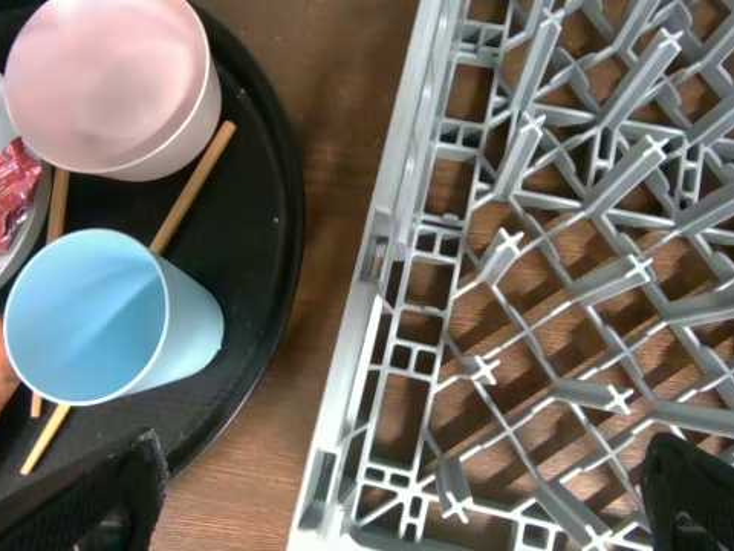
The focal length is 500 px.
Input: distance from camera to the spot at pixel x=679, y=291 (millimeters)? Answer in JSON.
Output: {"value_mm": 279}
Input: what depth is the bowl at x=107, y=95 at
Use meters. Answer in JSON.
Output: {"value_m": 0.333}
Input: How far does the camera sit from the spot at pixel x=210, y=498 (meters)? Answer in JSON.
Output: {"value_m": 0.289}
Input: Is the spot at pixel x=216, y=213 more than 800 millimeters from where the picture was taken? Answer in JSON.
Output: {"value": false}
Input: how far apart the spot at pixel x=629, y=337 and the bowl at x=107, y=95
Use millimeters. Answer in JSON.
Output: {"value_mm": 360}
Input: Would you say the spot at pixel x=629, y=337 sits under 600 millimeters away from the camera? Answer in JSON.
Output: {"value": true}
